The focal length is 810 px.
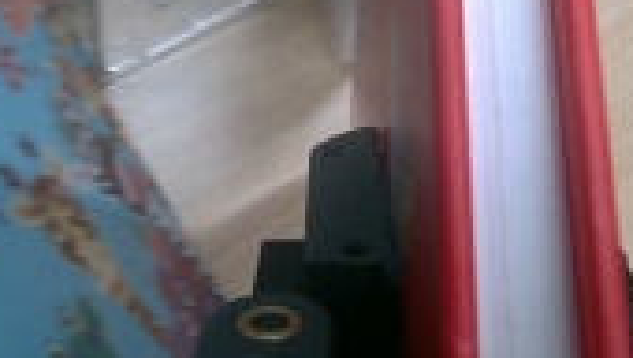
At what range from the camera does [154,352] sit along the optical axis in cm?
22.2

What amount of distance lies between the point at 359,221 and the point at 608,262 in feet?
0.111

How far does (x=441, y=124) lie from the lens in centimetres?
7.0

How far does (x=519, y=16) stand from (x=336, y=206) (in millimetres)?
33

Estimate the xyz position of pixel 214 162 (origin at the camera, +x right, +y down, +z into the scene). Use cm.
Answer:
(-4.2, -0.7, 33.7)

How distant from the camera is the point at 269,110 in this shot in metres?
0.347

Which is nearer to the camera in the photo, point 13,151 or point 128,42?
point 13,151

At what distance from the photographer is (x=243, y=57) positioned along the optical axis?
1.143ft

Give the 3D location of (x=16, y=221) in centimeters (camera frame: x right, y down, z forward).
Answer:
(-7.1, 1.0, 19.4)

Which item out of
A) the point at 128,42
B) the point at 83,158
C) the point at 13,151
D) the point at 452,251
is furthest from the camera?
the point at 128,42

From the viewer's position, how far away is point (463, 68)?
0.071 meters

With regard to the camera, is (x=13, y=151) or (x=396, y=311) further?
(x=13, y=151)

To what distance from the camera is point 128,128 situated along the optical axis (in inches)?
13.05

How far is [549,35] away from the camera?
0.073 metres

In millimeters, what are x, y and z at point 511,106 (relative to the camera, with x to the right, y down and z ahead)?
(17, -6, 71)

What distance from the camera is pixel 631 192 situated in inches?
15.08

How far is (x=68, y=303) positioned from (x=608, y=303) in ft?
0.509

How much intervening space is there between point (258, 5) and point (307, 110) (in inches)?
1.98

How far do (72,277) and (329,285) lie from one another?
0.135 m

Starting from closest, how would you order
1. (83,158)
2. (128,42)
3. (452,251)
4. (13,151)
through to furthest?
(452,251) < (13,151) < (83,158) < (128,42)

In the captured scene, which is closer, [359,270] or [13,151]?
[359,270]

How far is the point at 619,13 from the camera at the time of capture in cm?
40.1

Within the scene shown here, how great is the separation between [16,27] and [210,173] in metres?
0.096
